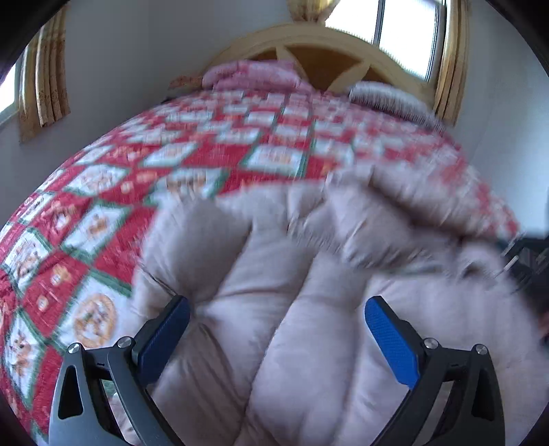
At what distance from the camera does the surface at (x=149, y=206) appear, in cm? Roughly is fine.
Roughly 22 centimeters from the viewpoint.
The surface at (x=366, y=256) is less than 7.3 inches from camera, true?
yes
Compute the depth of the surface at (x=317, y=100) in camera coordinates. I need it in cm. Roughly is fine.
I'd estimate 87 centimeters.
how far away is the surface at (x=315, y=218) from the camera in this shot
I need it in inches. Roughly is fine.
About 6 inches from the camera.
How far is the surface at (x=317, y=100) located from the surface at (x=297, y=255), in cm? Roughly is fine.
roughly 101 centimeters
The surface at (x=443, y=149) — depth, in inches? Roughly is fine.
29 inches or so.
